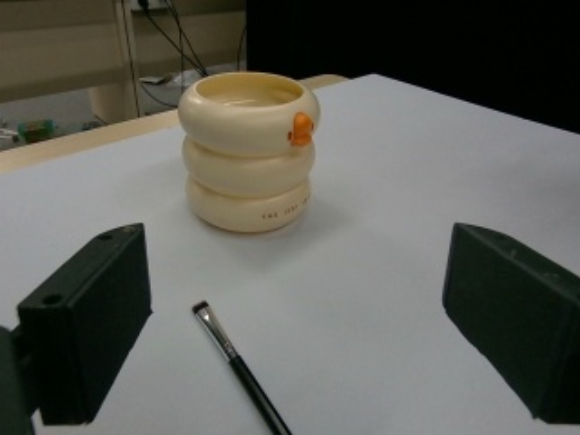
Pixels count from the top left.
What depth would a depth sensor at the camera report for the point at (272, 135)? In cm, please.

Estimated at 25.3 centimeters.

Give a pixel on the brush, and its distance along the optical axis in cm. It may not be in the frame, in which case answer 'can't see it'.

(240, 368), 20.7 centimeters

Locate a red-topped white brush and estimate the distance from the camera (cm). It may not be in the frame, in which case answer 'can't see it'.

can't see it

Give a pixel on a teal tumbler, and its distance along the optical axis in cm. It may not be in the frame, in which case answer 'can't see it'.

can't see it

